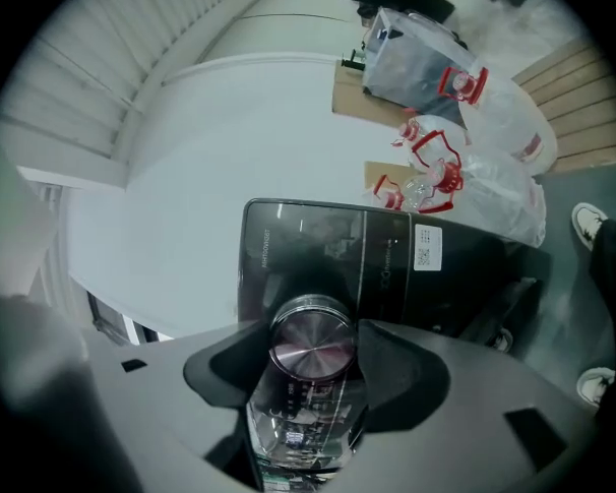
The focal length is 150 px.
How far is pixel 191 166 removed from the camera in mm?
848

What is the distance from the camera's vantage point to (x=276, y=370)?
0.355 feet

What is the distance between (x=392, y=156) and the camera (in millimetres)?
887

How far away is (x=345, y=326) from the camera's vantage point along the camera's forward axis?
0.090 metres

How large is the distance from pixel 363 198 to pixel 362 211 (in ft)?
2.859

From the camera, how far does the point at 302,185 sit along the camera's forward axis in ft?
2.906

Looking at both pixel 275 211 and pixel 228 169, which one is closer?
pixel 275 211

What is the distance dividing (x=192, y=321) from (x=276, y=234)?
126.4cm

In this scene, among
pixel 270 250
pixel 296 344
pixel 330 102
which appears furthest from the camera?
pixel 330 102

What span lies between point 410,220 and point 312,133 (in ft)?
3.406

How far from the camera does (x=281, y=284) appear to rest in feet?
0.391

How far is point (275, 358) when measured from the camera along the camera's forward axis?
0.091 metres

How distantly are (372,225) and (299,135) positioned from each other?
1.033 m

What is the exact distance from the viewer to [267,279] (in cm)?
11.5

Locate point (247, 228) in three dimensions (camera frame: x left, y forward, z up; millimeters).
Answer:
(47, 115, 14)

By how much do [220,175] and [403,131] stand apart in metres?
1.057

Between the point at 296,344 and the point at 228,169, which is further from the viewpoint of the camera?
the point at 228,169

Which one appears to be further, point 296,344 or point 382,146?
point 382,146

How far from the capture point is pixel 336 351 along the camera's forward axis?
0.089m

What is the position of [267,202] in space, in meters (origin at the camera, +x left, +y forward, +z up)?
(0.032, 0.117, 0.034)

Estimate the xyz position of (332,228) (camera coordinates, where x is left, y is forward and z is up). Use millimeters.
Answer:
(-19, 115, 14)

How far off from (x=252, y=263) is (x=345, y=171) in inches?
37.32

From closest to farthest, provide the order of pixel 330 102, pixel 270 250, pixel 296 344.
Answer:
pixel 296 344 < pixel 270 250 < pixel 330 102
